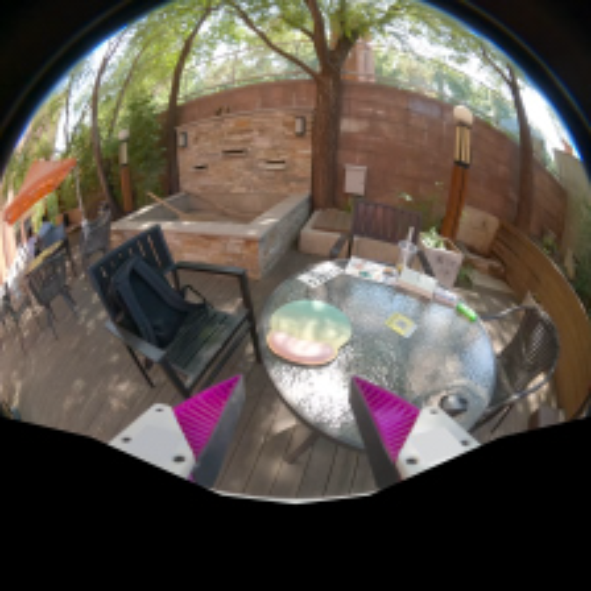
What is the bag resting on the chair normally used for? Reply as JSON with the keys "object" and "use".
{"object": "backpack", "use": "carrying belongings on the back"}

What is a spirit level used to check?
Whether a surface is level or plumb

Quick one: depth of the brick wall at column 397, row 146? Round it.
Looks like 270 cm.

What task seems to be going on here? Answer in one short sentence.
A gripper is held near a patio table with items on it, perhaps to pick up or move one, but the exact task isn't clear.

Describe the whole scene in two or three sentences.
This is a shaded outdoor patio with a wooden deck, a round glass-topped table and several dark chairs. Behind them are a stone-faced wall with a basin, a taller reddish wall and leafy trees. Two gripper fingers with bright pink inner faces reach in from the bottom of the view.

What is the distance between the stone planter at column 225, row 225 and the surface at column 373, row 294, measured point to point? Round it.
Roughly 174 cm in a straight line.

What's the depth to the surface at column 373, row 294? Round it.
Its depth is about 76 cm.

For the dark chair at column 212, row 339 and the tree trunk at column 325, row 106, whose distance to the camera is larger?
The tree trunk is further away.

